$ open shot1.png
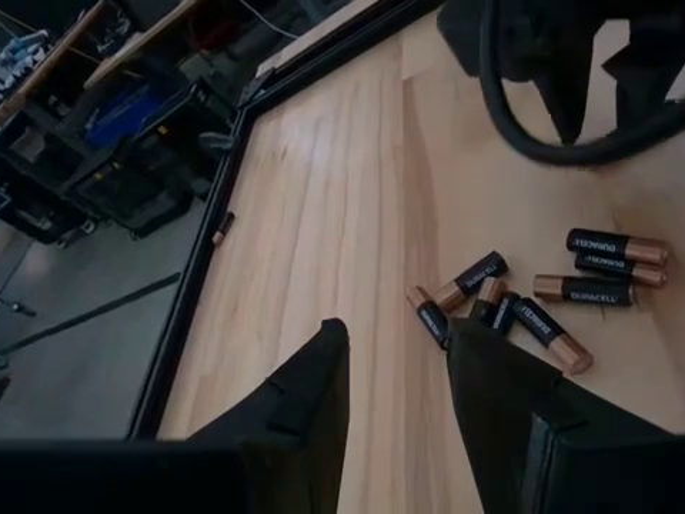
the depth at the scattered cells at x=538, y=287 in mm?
258 mm
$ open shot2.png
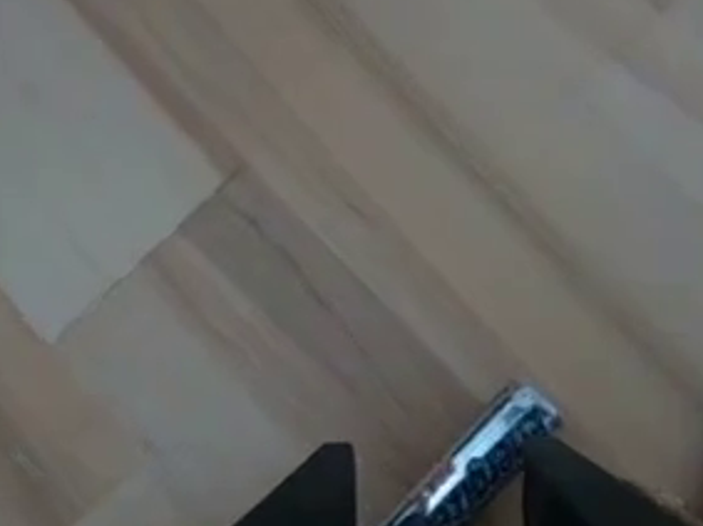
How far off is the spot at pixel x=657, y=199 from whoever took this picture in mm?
128 mm
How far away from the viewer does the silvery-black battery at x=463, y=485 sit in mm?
114 mm
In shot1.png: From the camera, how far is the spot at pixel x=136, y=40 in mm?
2769 mm
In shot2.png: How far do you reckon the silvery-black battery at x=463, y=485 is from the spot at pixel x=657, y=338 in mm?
37 mm
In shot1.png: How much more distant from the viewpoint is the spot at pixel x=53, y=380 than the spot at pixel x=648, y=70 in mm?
2407 mm
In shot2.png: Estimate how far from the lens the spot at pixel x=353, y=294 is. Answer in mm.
132 mm
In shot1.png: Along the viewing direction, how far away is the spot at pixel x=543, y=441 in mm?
60 mm
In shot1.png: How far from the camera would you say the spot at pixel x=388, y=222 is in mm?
381 mm
